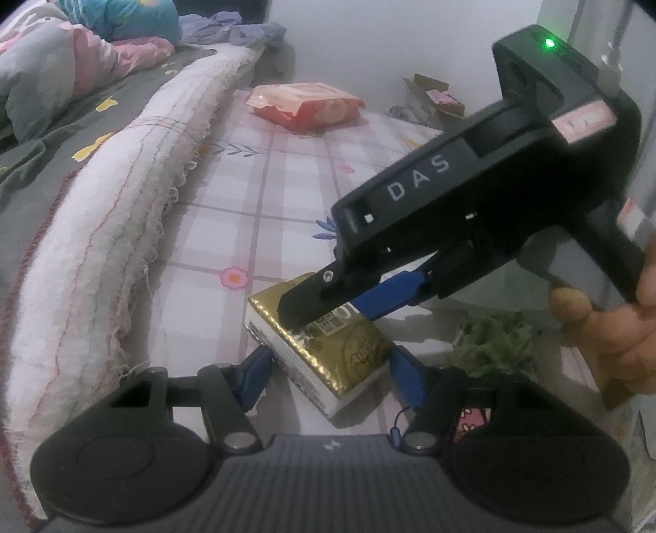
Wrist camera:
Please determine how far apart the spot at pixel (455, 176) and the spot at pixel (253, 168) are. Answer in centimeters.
Close to 29 centimeters.
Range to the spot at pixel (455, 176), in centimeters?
Maybe 7 centimeters.
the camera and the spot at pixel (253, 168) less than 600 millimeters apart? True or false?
True
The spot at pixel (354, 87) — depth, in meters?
I'd say 1.69 meters.
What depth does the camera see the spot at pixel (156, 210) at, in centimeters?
Close to 19 centimeters.
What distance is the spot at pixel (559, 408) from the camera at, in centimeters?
It's 6 centimeters away.
